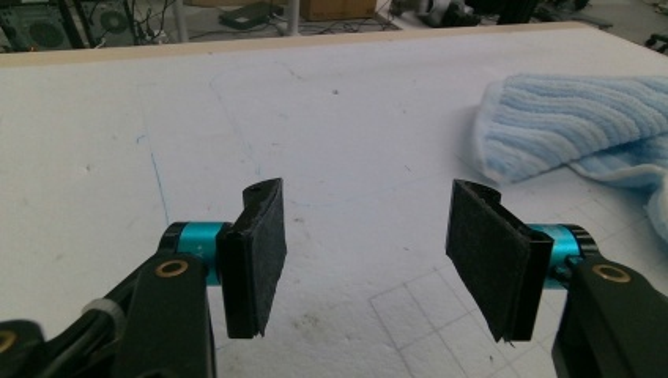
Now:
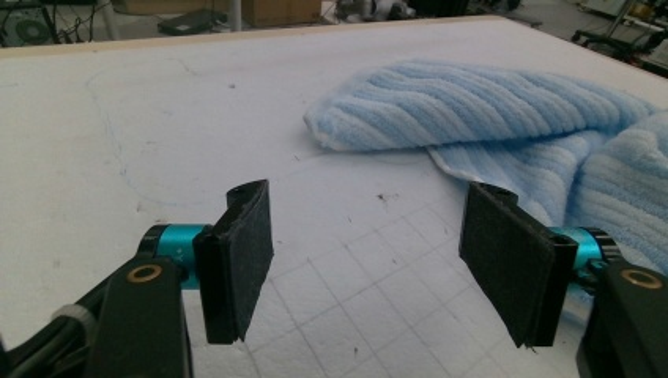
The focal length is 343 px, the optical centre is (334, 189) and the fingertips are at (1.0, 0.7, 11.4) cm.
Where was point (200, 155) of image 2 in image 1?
[321, 159]
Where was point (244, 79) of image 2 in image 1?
[345, 85]
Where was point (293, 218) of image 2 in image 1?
[415, 226]
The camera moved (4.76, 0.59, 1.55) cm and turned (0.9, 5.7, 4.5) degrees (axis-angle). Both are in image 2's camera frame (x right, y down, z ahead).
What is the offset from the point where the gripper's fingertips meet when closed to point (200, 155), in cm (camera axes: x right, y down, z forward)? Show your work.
In image 1: (321, 159)
Lens distortion: small
With the camera's turn undone = (321, 159) rotated by (-0.9, -5.7, -4.5) degrees = (285, 167)
Shift in x = 285 - 200 = 85 px
Pixels from centre = 285 - 334 = -49 px
Depth = (focal length · move right - pixels from centre · move ahead) / shift = (343 · 4.76 - (-49) · 1.55) / 85 = (1632.68 - (-75.95)) / 85 = 1708.63 / 85 = 20.1 cm
Right of the camera = (x - centre x) · depth / focal length = (200 - 334) · 20.1 / 343 = -7.9 cm
Down from the camera = (y - centre y) · depth / focal length = (155 - 189) · 20.1 / 343 = -2.0 cm
Offset = (right, down, depth) - fingertips = (-7.9, -2.0, 20.1) - (1.0, 0.7, 11.4) = (-8.9, -2.7, 8.7) cm
Between the fingers? no
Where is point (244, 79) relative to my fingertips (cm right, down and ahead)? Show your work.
In image 1: (345, 85)
Lens distortion: small
With the camera's turn undone = (345, 85) rotated by (-0.9, -5.7, -4.5) degrees = (303, 91)
Shift in x = 303 - 244 = 59 px
Pixels from centre = 303 - 334 = -31 px
Depth = (focal length · move right - pixels from centre · move ahead) / shift = (343 · 4.76 - (-31) · 1.55) / 59 = (1632.68 - (-48.05)) / 59 = 1680.73 / 59 = 28.5 cm
Right of the camera = (x - centre x) · depth / focal length = (244 - 334) · 28.5 / 343 = -7.5 cm
Down from the camera = (y - centre y) · depth / focal length = (79 - 189) · 28.5 / 343 = -9.1 cm
Offset = (right, down, depth) - fingertips = (-7.5, -9.1, 28.5) - (1.0, 0.7, 11.4) = (-8.5, -9.8, 17.1) cm
Between the fingers? no
